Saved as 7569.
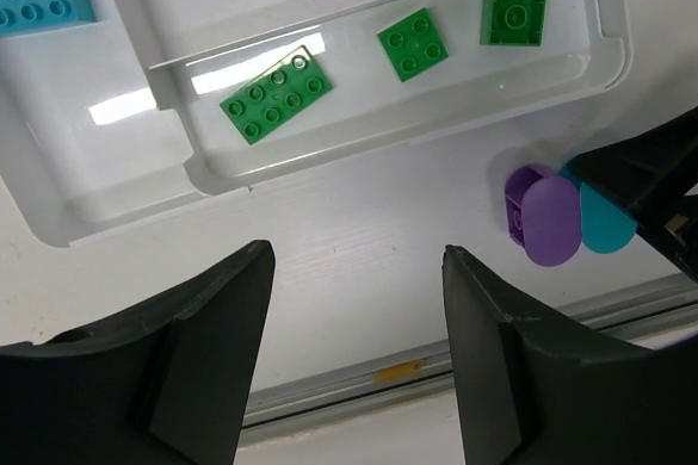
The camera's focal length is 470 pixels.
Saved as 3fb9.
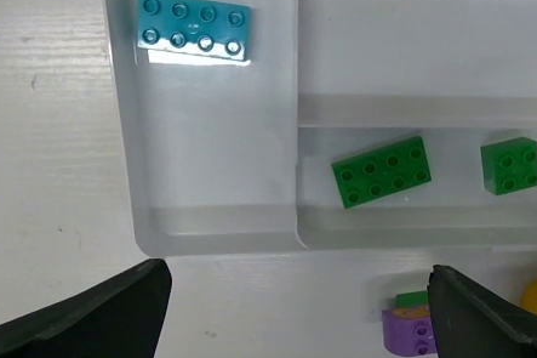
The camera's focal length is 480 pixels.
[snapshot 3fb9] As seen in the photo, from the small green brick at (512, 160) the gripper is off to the left.
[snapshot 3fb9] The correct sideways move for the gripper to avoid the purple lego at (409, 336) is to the left.
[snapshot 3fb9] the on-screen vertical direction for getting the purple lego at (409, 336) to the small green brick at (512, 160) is up
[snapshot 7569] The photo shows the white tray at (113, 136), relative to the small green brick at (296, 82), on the left.
